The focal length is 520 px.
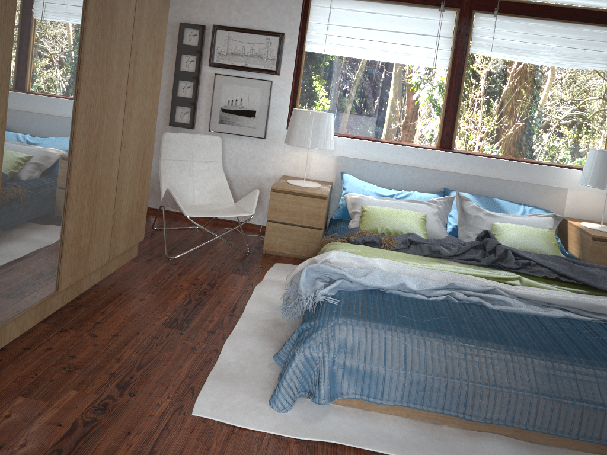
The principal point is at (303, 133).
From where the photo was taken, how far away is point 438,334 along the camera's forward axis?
7.10 feet

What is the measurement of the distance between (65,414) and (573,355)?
1975 millimetres

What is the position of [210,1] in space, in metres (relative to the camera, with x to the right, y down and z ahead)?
(-0.80, -1.14, 4.44)

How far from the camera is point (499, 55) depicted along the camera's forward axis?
4302 mm

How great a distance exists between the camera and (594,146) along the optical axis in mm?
4300

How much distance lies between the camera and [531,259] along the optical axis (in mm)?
2971

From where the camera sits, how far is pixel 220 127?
447 centimetres

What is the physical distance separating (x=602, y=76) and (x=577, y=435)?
316 cm

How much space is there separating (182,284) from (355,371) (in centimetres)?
142

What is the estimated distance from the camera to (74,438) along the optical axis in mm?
1706

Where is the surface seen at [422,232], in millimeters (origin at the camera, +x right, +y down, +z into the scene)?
(814, 674, 3523)

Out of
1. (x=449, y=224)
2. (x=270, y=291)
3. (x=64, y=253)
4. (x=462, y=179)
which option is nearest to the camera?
(x=64, y=253)

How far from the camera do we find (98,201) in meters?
2.50

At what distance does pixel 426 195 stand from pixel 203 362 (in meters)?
2.38

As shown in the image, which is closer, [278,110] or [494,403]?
[494,403]

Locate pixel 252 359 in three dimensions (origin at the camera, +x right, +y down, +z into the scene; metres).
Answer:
(-0.23, 1.00, 2.30)

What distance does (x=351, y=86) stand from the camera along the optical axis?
14.7 ft

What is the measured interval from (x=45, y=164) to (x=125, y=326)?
941 mm

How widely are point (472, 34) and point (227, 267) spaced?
274 centimetres

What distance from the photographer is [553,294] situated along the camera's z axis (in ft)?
8.94

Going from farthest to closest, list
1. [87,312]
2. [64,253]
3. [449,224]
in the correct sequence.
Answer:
[449,224]
[87,312]
[64,253]

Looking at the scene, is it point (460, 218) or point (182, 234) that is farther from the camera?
point (182, 234)

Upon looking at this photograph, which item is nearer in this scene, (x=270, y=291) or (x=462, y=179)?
(x=270, y=291)
